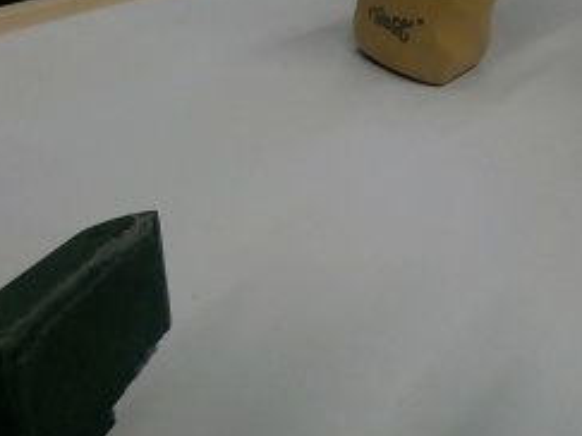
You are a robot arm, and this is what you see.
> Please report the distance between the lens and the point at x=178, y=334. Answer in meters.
Approx. 0.189 meters.
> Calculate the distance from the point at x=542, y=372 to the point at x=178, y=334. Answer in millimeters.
Approx. 126 millimeters.
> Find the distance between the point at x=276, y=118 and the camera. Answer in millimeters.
Approx. 281 millimeters.
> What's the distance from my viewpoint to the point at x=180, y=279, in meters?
Approx. 0.206 meters.
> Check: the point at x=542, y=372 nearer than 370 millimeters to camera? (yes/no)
Yes.
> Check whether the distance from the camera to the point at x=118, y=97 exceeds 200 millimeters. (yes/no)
Yes.
